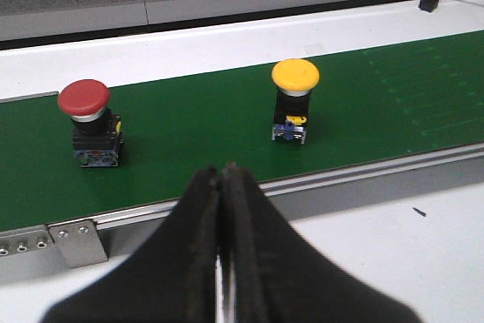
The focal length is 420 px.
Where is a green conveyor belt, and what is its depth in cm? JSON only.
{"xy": [415, 97], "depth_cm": 42.1}
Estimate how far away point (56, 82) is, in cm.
54.6
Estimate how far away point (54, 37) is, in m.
0.608
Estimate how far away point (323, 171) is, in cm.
36.1
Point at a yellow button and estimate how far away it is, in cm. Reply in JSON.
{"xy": [292, 74], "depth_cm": 34.4}
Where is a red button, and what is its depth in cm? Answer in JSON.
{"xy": [83, 97], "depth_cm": 32.8}
